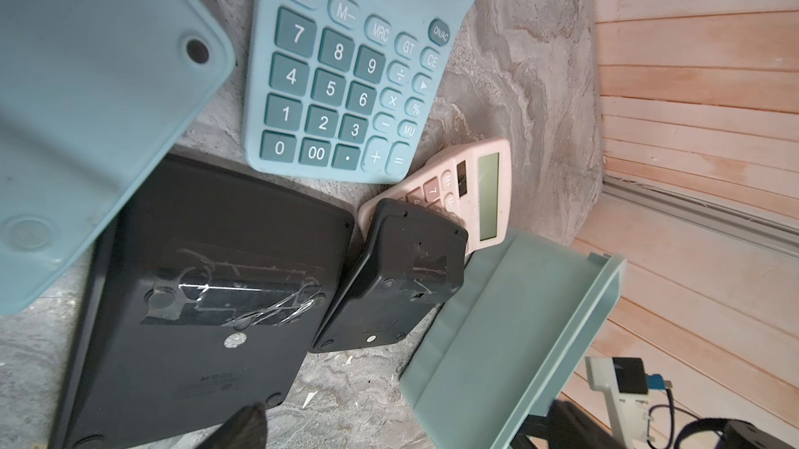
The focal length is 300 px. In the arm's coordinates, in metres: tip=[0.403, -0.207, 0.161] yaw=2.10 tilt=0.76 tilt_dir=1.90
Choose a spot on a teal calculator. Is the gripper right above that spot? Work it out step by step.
Teal calculator: pixel (353, 36)
Where the gripper would land: (268, 255)
Error right in the image ~ 0.071 m
Error up in the image ~ 0.091 m
Image right, in the arm's axes = (cos(yaw), sin(yaw)) = (cos(2.10), sin(2.10)) = (-0.505, 0.863)
Image up, in the arm's axes = (-sin(yaw), cos(yaw)) = (-0.863, -0.505)
Move = error right * image right + error up * image up = 0.071 * (-0.505, 0.863) + 0.091 * (-0.863, -0.505) = (-0.114, 0.015) m
Target = tip + move = (0.403, -0.207) + (-0.114, 0.015) = (0.289, -0.192) m
Length of the move = sqrt((-0.114)**2 + 0.015**2) = 0.115 m
Lined up (within 0.02 m)? 0.115 >= 0.02, so no
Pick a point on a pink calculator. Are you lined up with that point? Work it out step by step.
Pink calculator: pixel (462, 182)
Where the gripper would land: (268, 255)
Error right in the image ~ 0.166 m
Error up in the image ~ -0.010 m, ignoring height (the point only appears above the landing spot because of the viewpoint)
Image right, in the arm's axes = (cos(yaw), sin(yaw)) = (cos(2.10), sin(2.10)) = (-0.505, 0.863)
Image up, in the arm's axes = (-sin(yaw), cos(yaw)) = (-0.863, -0.505)
Move = error right * image right + error up * image up = 0.166 * (-0.505, 0.863) + (-0.010) * (-0.863, -0.505) = (-0.075, 0.148) m
Target = tip + move = (0.403, -0.207) + (-0.075, 0.148) = (0.328, -0.059) m
Length of the move = sqrt((-0.075)**2 + 0.148**2) = 0.166 m
Lined up (within 0.02 m)? 0.166 >= 0.02, so no
